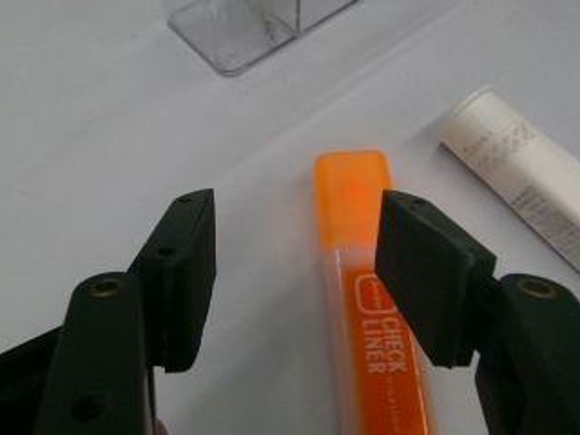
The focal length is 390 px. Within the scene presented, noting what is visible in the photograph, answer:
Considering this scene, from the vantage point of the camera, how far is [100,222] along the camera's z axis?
157 millimetres

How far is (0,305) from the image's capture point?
14.3cm

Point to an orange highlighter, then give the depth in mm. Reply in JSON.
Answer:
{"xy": [350, 209], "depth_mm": 141}

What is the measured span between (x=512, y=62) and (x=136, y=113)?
176 millimetres

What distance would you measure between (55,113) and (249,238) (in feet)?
0.38

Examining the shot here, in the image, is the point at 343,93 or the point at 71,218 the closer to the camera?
the point at 71,218

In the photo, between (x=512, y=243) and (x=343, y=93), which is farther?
(x=343, y=93)

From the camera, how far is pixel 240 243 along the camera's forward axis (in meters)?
0.15

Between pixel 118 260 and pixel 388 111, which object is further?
pixel 388 111

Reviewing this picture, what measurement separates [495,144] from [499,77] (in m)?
0.06

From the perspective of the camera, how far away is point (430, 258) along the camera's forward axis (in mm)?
84

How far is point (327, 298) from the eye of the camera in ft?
0.46

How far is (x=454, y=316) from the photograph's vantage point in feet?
0.25

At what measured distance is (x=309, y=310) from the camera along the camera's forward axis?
139 mm

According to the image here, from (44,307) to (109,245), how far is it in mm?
32

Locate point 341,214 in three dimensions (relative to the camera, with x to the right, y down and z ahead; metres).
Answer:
(0.018, -0.001, 0.141)

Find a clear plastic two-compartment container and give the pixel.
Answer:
[249,28]

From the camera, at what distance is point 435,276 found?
0.08 m

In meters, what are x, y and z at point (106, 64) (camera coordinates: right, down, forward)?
(-0.094, -0.078, 0.195)

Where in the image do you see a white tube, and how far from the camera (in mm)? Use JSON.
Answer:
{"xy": [548, 209], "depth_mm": 135}
